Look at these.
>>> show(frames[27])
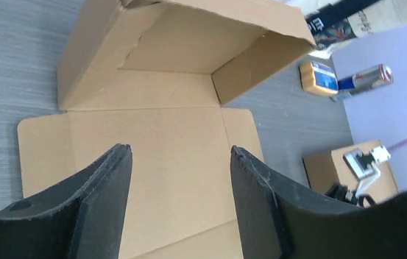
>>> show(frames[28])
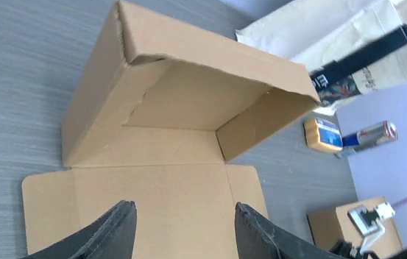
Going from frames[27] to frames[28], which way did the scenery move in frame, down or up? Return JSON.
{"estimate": "down"}
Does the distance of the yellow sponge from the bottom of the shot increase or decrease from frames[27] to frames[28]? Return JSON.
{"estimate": "decrease"}
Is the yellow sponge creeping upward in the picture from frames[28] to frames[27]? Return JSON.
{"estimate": "yes"}
